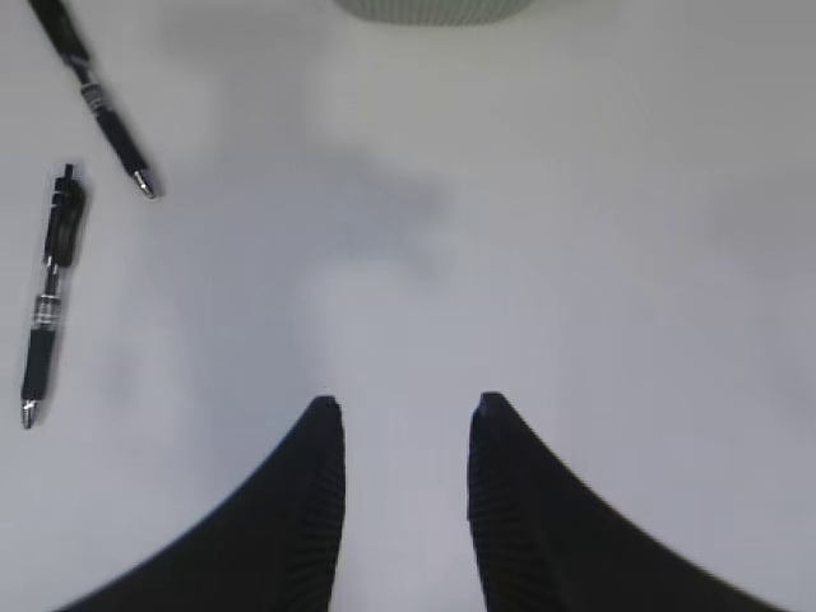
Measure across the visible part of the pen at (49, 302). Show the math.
True size ≈ 14.3 cm
Edges: (26, 429), (73, 174)
Size in pixels = √((73 − 26)² + (429 − 174)²) = 259 px
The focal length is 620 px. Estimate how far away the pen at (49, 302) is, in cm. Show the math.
Distance = focal length × true size / size in pixels = 620 × 14.3 / 259 = 34.2 cm
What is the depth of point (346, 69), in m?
0.373
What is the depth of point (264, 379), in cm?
35.3
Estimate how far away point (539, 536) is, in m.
0.073
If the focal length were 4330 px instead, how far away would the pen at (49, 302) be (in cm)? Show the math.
Distance = focal length × true size / size in pixels = 4330 × 14.3 / 259 = 239.1 cm
